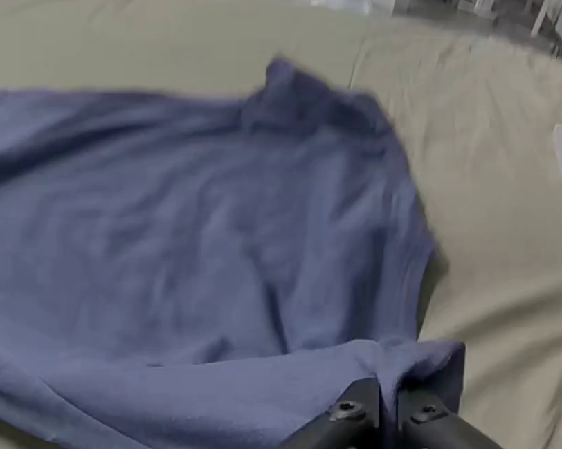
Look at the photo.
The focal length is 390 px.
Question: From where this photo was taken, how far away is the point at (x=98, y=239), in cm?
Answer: The point at (x=98, y=239) sits 31.1 centimeters from the camera.

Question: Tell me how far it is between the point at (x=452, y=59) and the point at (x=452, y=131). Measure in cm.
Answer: The point at (x=452, y=131) lies at a distance from the point at (x=452, y=59) of about 31.5 centimeters.

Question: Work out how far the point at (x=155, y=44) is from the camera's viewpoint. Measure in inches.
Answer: The distance between the lens and the point at (x=155, y=44) is 25.3 inches.

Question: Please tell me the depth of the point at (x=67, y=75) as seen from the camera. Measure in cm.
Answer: The point at (x=67, y=75) has a depth from the camera of 55.5 centimeters.

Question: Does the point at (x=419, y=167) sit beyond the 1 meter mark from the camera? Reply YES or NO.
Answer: NO

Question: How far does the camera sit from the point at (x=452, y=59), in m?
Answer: The z-distance from the camera to the point at (x=452, y=59) is 0.690 meters.

